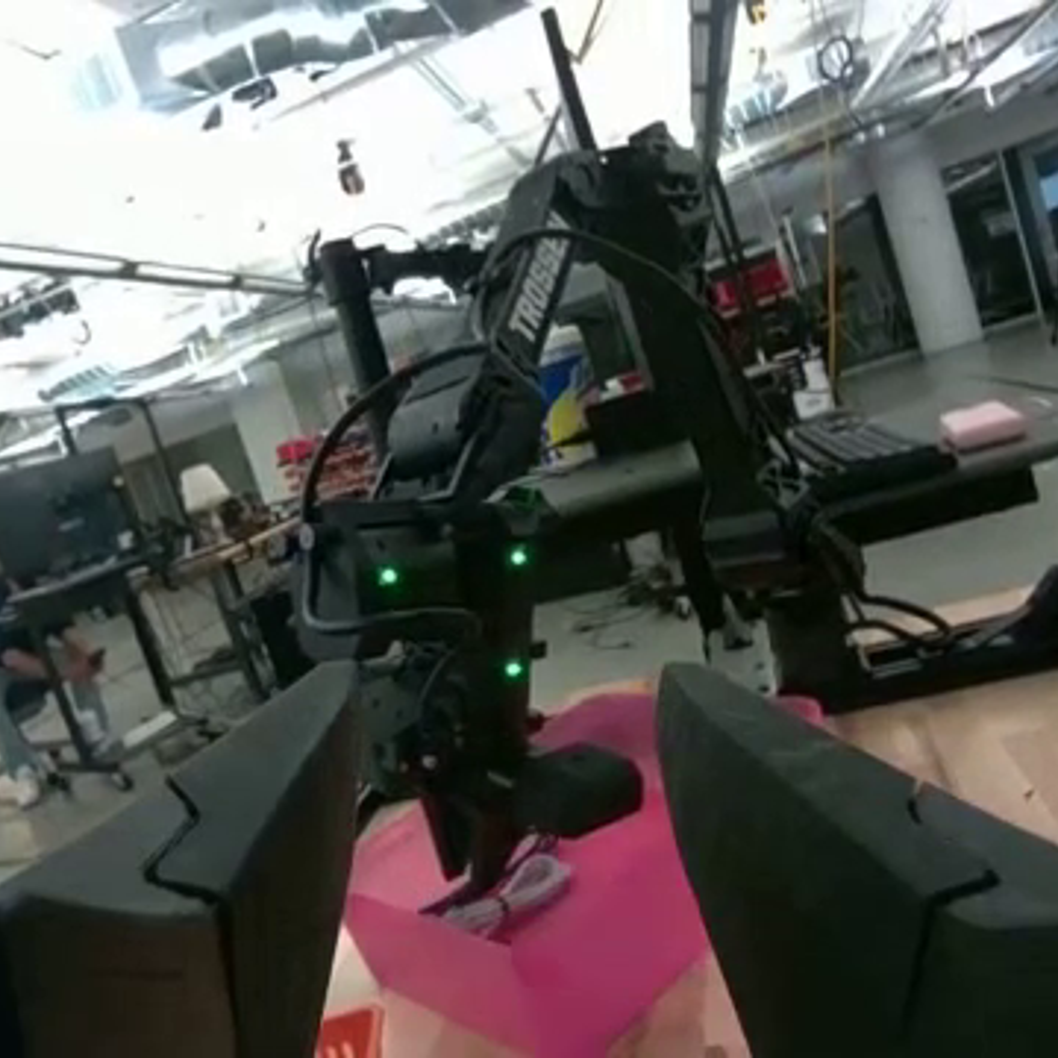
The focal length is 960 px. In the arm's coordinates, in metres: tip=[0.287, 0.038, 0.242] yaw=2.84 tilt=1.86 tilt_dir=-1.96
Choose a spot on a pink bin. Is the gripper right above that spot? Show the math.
Pink bin: at (551, 985)
Where the gripper would land: below the image
Offset right in the image ≈ -0.015 m
Offset up in the image ≈ 0.304 m
Image right, in the arm's axes = (cos(yaw), sin(yaw)) = (cos(2.84), sin(2.84)) = (-0.955, 0.297)
Image up, in the arm's axes = (-sin(yaw), cos(yaw)) = (-0.297, -0.955)
Move = offset right × image right + offset up × image up = -0.015 × (-0.955, 0.297) + 0.304 × (-0.297, -0.955) = (-0.076, -0.295) m
Goal = tip + move = (0.287, 0.038) + (-0.076, -0.295) = (0.211, -0.257) m
Length of the move = √((-0.076)² + (-0.295)²) = 0.305 m
Lined up (within 0.02 m)? 0.305 ≥ 0.02, so no
